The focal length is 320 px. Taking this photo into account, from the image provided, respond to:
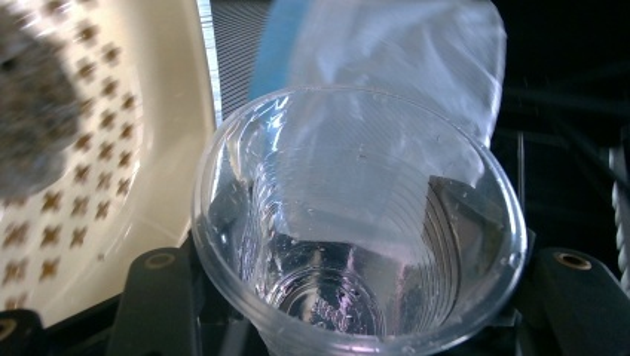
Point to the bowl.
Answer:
(167, 111)

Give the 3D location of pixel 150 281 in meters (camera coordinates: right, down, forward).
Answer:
(-0.032, 0.020, 0.063)

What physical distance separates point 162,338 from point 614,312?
0.248 feet

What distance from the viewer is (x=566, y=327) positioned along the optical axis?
2.16 inches

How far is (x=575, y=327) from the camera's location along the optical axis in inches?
2.09

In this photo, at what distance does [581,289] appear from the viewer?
0.199 ft

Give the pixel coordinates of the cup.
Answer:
(355, 206)

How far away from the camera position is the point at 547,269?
0.067 meters

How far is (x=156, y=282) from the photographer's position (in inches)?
2.48

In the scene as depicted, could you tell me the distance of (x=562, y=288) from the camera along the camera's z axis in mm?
61

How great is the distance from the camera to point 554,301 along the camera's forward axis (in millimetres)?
60

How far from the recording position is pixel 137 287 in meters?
0.061

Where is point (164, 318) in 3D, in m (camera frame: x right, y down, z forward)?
(-0.025, 0.024, 0.054)
